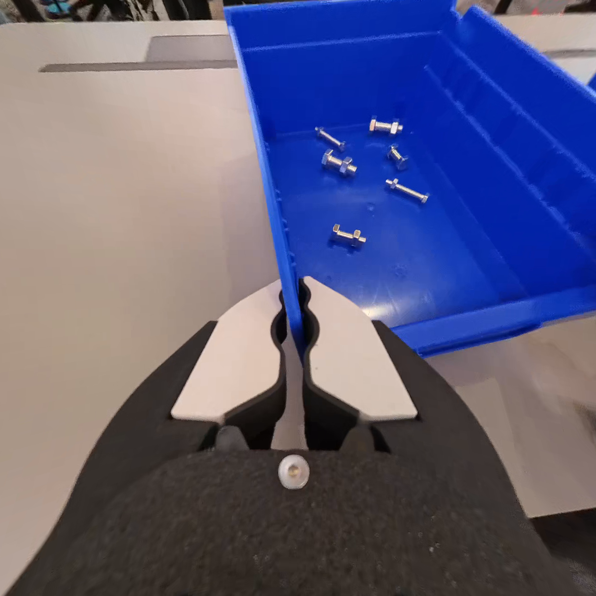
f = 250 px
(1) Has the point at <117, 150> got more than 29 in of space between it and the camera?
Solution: no
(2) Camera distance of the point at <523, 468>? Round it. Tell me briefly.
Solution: The point at <523, 468> sits about 7 in away.
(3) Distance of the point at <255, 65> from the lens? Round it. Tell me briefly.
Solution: About 9 in from the camera.
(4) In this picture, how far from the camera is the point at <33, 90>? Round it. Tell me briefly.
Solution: The point at <33, 90> sits about 14 in away.
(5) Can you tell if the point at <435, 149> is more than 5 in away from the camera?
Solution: yes
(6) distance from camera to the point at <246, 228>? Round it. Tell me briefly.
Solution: Looks like 10 in.
